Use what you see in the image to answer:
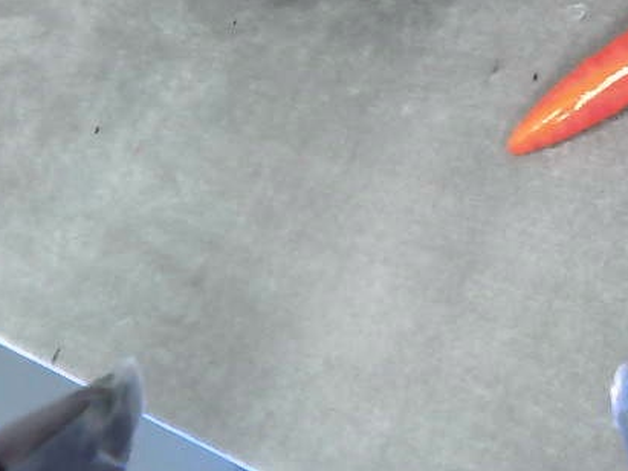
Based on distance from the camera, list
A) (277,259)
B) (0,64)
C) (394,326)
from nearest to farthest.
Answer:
(394,326)
(277,259)
(0,64)

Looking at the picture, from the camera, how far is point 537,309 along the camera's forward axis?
33.1 cm

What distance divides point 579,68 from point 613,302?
12.1cm

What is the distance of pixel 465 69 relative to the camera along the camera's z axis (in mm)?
398

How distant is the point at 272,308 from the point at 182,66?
19.7cm

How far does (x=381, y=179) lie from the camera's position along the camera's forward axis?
394 mm

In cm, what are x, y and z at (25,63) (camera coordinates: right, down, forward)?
(-22.0, -13.2, 55.9)

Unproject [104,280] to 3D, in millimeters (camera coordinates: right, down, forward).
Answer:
(-130, 28, 447)

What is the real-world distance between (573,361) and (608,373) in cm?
1.7

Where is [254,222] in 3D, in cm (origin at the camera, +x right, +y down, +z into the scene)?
(-3.5, -0.8, 41.8)

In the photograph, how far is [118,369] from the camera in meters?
0.420

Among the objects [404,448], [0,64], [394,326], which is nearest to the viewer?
[404,448]

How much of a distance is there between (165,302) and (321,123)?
0.143 m

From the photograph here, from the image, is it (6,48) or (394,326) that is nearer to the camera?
(394,326)

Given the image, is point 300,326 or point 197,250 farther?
point 197,250

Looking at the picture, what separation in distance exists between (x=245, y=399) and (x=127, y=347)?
8.8 cm

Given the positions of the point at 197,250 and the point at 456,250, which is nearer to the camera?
the point at 456,250

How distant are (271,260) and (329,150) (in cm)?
7.5

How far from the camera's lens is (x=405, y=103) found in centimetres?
40.6

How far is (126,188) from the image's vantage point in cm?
46.9

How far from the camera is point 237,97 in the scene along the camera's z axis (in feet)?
1.507

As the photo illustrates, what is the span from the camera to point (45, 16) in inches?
22.51

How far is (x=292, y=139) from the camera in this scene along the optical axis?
0.428 metres
